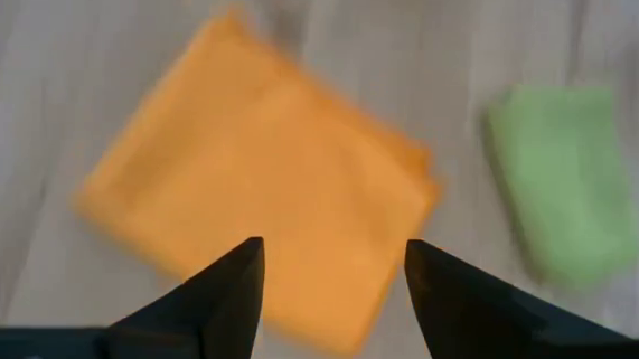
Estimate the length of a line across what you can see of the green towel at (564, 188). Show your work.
Physical size ≈ 16.2 cm
Edge pixels: (544, 88), (584, 284)
Size in the image = √((584 - 544)² + (284 - 88)²) = 200 px
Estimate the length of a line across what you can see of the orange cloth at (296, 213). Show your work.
Physical size ≈ 20.9 cm
Edge pixels: (143, 103), (390, 280)
Size in the image = √((390 - 143)² + (280 - 103)²) = 304 px
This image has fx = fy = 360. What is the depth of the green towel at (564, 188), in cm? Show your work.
Depth = focal length × physical size / size in the image = 360 × 16.2 / 200 = 29.2 cm
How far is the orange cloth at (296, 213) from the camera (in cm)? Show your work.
Depth = focal length × physical size / size in the image = 360 × 20.9 / 304 = 24.7 cm
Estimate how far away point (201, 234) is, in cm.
23.7
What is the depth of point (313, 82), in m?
0.27
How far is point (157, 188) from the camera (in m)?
0.23
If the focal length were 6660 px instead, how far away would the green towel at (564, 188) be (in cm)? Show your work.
Depth = focal length × physical size / size in the image = 6660 × 16.2 / 200 = 539.5 cm
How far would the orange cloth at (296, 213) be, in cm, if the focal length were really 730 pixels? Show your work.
Depth = focal length × physical size / size in the image = 730 × 20.9 / 304 = 50.2 cm
